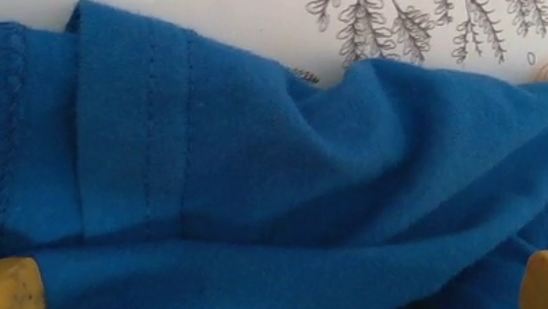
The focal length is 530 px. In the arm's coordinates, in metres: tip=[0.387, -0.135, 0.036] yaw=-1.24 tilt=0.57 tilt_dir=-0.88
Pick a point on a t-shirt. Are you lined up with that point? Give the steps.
T-shirt: pixel (317, 205)
Where the gripper would land: (273, 273)
Error right in the picture ~ 0.011 m
Error up in the picture ~ 0.009 m
Picture right, in the arm's axes = (cos(yaw), sin(yaw)) = (cos(-1.24), sin(-1.24)) = (0.325, -0.946)
Picture up, in the arm's axes = (-sin(yaw), cos(yaw)) = (0.946, 0.325)
Move = error right * picture right + error up * picture up = 0.011 * (0.325, -0.946) + 0.009 * (0.946, 0.325) = (0.012, -0.007) m
Goal = tip + move = (0.387, -0.135) + (0.012, -0.007) = (0.399, -0.142) m
Distance to move = sqrt(0.012**2 + (-0.007)**2) = 0.014 m
Lined up (within 0.02 m)? 0.014 < 0.02, so yes
